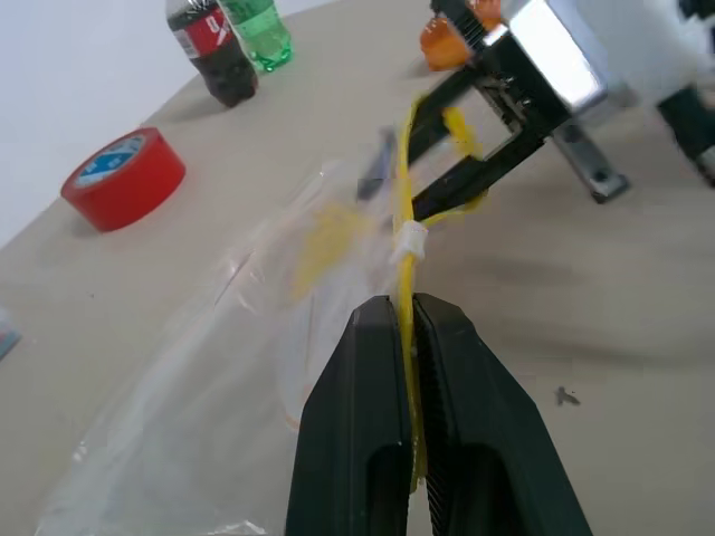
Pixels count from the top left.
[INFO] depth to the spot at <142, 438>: 22 cm
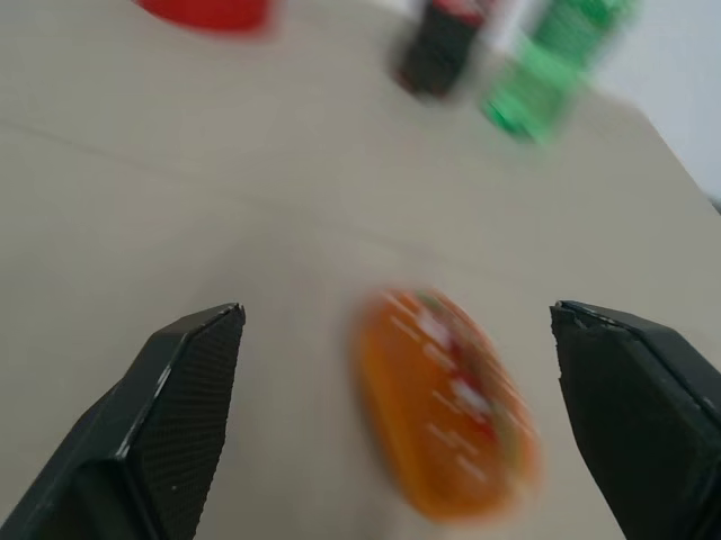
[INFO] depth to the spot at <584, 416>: 8 cm
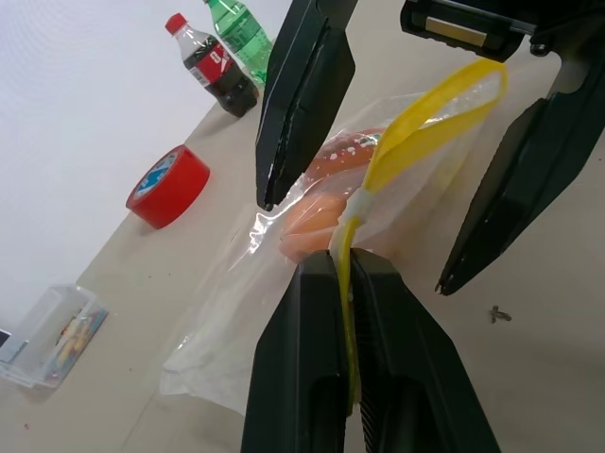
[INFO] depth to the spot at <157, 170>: 51 cm
